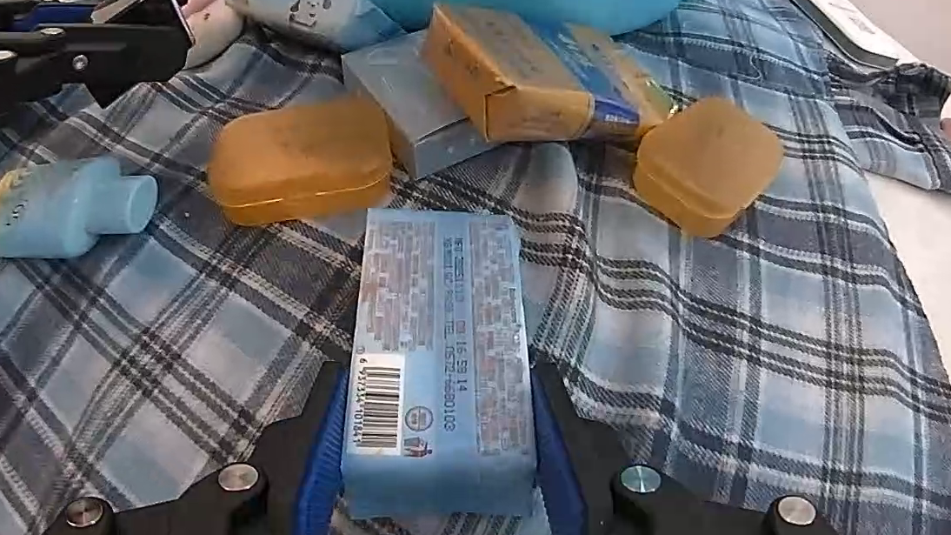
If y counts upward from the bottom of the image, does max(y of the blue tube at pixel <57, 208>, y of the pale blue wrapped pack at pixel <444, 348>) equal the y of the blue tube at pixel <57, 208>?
Yes
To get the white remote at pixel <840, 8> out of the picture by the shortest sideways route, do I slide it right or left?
Right
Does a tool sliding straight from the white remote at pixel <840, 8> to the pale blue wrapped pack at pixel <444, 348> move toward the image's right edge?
No
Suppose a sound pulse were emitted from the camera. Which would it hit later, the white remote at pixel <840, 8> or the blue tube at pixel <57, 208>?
The white remote
